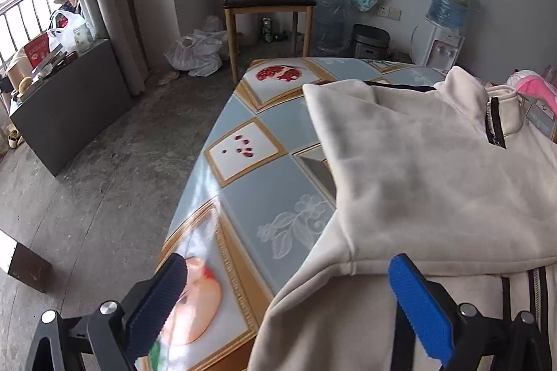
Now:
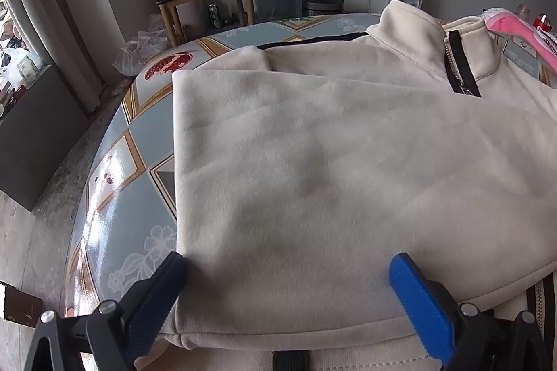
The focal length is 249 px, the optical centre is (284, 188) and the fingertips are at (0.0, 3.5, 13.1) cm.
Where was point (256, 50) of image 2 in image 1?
[365, 85]
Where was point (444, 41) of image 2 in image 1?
[487, 104]
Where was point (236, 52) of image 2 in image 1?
[350, 82]
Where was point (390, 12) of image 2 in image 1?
[453, 76]
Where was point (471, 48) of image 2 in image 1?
[504, 111]
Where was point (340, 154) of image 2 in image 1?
[426, 170]
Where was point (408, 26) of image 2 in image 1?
[464, 89]
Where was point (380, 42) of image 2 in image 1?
[444, 97]
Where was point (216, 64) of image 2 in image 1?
[338, 87]
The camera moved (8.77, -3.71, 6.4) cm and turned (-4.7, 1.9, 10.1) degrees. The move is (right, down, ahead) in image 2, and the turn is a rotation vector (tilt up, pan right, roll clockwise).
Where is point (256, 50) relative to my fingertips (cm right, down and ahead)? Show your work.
In image 1: (365, 85)
Lens distortion: too large to triangulate
Estimated depth: about 19.1 cm
Right of the camera: about -2.5 cm
Down from the camera: about -11.9 cm
From the fingertips = (right, down, depth) - fingertips = (-2.5, -11.9, 19.1) - (0.0, 3.5, 13.1) = (-2.5, -15.4, 6.0) cm
If I closed now, would that point be between the fingertips? no
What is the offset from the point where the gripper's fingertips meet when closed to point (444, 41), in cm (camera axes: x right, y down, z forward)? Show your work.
In image 1: (487, 104)
Lens distortion: too large to triangulate
Estimated depth: about 18.1 cm
Right of the camera: about 16.3 cm
Down from the camera: about -15.1 cm
From the fingertips = (right, down, depth) - fingertips = (16.3, -15.1, 18.1) - (0.0, 3.5, 13.1) = (16.3, -18.6, 5.0) cm
If I closed now, would that point be between the fingertips? no
